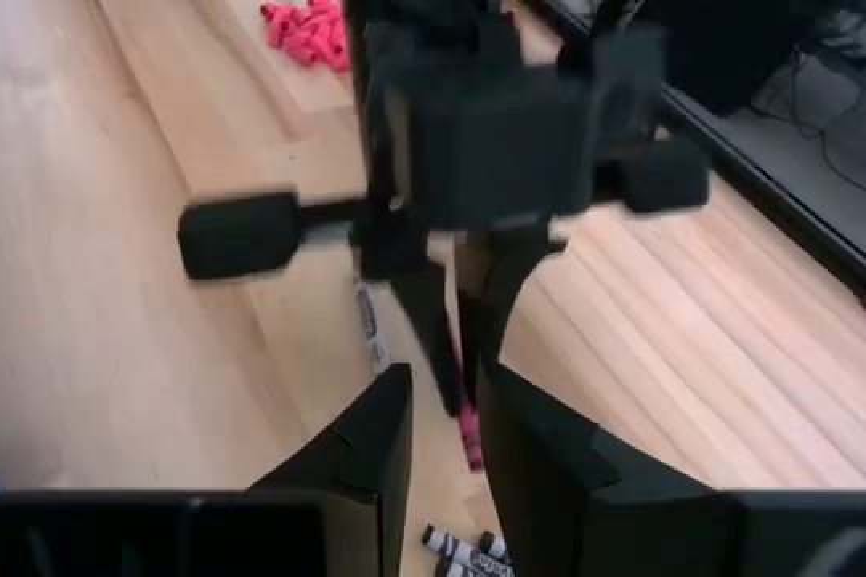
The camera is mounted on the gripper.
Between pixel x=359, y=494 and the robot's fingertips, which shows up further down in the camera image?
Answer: pixel x=359, y=494
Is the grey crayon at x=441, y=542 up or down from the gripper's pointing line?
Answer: down
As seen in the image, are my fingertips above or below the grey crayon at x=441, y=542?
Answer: above
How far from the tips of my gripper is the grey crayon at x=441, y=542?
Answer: ~132 millimetres
